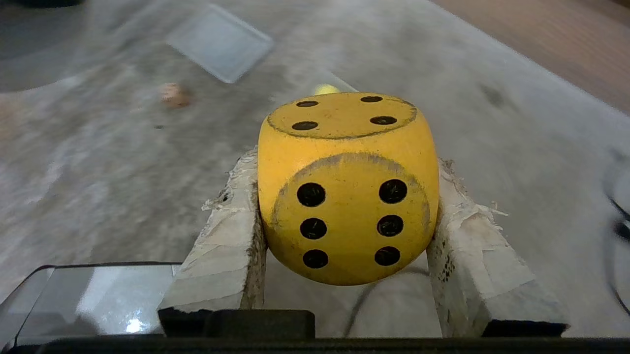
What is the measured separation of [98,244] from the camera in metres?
0.74

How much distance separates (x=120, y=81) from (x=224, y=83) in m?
0.32

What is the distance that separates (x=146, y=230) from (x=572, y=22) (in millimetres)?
1229

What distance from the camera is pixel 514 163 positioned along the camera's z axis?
71.7cm

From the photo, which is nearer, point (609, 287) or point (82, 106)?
point (609, 287)

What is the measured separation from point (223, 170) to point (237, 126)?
4.99 inches

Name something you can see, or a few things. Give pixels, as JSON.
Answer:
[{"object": "yellow die", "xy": [347, 187]}]

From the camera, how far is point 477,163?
0.73 metres

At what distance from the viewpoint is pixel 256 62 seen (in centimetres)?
88.7

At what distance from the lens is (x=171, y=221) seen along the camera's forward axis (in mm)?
744

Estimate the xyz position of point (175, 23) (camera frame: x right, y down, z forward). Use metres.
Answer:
(-0.435, -0.482, 0.973)

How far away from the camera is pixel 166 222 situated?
74.4 centimetres

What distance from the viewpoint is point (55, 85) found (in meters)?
0.93

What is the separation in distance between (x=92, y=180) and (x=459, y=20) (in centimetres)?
107.9

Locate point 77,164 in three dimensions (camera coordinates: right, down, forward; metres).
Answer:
(-0.629, -0.036, 0.824)

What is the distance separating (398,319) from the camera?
2.058 ft

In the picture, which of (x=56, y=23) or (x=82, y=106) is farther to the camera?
(x=56, y=23)

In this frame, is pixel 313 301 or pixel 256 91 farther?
pixel 256 91
